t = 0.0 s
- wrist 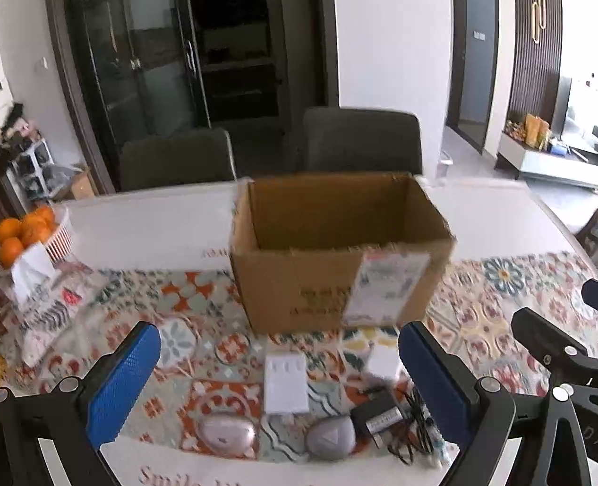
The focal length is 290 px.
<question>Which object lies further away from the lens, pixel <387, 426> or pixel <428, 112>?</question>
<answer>Pixel <428, 112></answer>
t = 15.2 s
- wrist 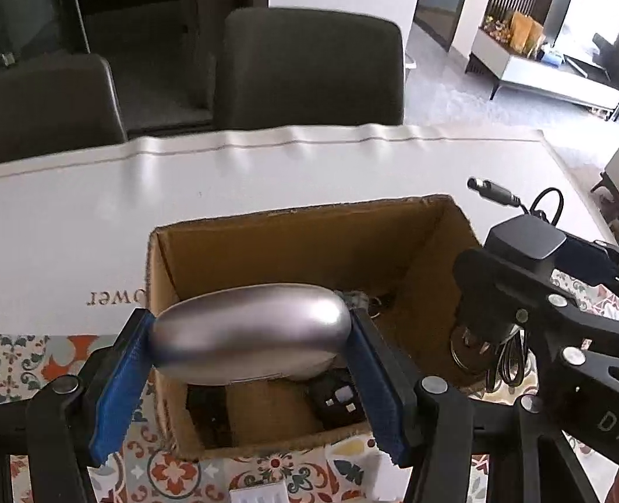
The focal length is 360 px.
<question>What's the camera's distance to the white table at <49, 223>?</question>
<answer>Approximately 377 mm</answer>
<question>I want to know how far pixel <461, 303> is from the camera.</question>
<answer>Approximately 143 mm</answer>
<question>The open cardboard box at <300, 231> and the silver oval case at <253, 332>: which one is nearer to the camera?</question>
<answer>The silver oval case</answer>
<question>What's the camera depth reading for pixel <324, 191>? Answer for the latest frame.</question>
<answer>Approximately 467 mm</answer>
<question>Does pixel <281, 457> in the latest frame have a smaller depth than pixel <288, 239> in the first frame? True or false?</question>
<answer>True</answer>
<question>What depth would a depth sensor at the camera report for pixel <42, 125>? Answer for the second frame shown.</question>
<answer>Approximately 438 mm</answer>
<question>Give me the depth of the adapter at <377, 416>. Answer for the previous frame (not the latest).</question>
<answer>Approximately 260 mm</answer>
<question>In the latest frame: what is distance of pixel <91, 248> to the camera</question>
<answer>Approximately 371 mm</answer>
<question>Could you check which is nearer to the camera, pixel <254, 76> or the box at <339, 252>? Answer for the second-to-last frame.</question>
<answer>The box at <339, 252></answer>
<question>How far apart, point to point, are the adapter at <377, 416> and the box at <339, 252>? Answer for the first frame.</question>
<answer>Approximately 180 mm</answer>
